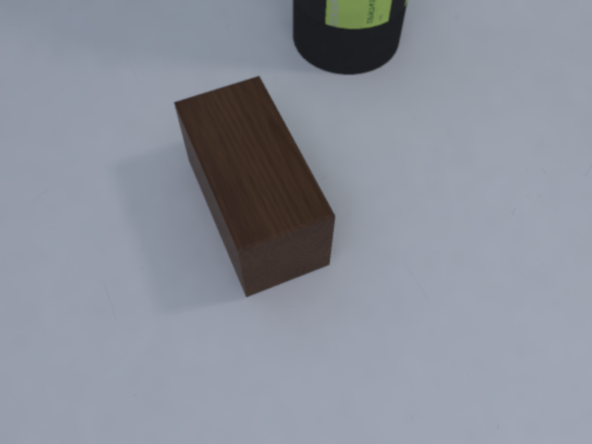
Input: Could you estimate how far the block at (256, 185) is from the camera?
Output: 28.8 centimetres
Input: how far away is the spot at pixel (184, 425) from the camera in this shot
Output: 28.4 centimetres
Input: How much distance lies between the block at (256, 185) and the spot at pixel (290, 216), point to point?
Output: 2.5 centimetres
